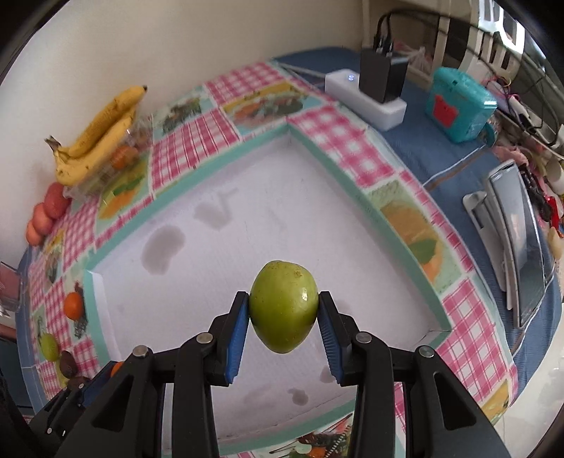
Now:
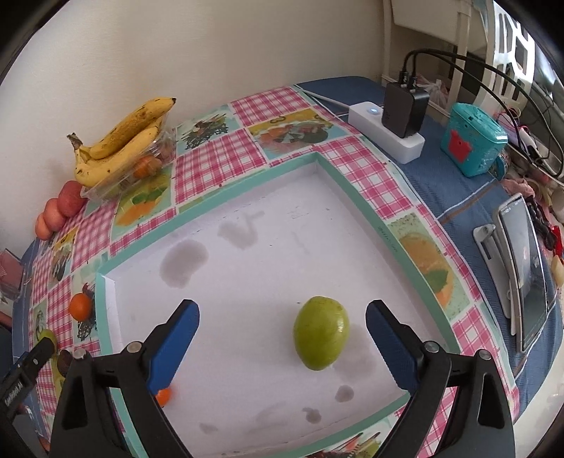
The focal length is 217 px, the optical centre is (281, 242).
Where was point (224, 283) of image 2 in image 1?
[202, 265]
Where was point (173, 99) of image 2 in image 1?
[145, 88]
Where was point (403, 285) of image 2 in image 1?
[387, 257]
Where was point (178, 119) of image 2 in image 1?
[154, 106]
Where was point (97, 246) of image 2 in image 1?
[84, 243]
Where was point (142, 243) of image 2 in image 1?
[124, 234]
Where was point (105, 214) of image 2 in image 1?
[89, 210]
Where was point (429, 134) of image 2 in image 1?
[413, 100]
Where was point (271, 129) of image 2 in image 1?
[245, 106]
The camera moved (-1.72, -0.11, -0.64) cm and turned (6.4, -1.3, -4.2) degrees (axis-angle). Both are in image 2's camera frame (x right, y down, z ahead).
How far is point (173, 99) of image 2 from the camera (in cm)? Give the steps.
Same point in image 1: (145, 88)
Lens distortion: too large to triangulate
Depth: about 25.5 cm
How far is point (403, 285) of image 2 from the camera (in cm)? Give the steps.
Same point in image 1: (387, 257)
Lens distortion: too large to triangulate
Depth: about 16.2 cm
